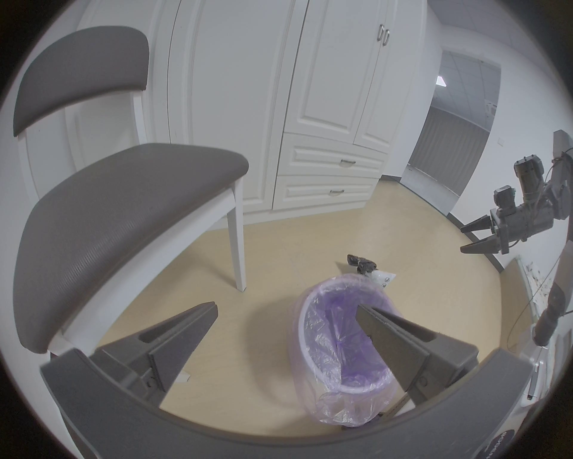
- Please tell me the depth of the spot at pixel <261, 308> as seen from the camera.
- 48.0 centimeters
- Of the spot at pixel <273, 243> and the spot at pixel <352, 284>, which one is farther from the camera?
- the spot at pixel <273, 243>
- What depth would a depth sensor at the camera report for the spot at pixel <153, 269>?
- 14.2 centimeters
- the depth at the spot at pixel <202, 157>?
- 21.6 centimeters
- Find out if the spot at pixel <154, 308> is farther than 20 centimeters from the camera
Reply YES or NO.
- YES
- Please report the distance between the lens and the spot at pixel <169, 131>.
- 36.3 centimeters
- The spot at pixel <153, 269> is how far from the spot at pixel <202, 157>?
- 18.0 centimeters
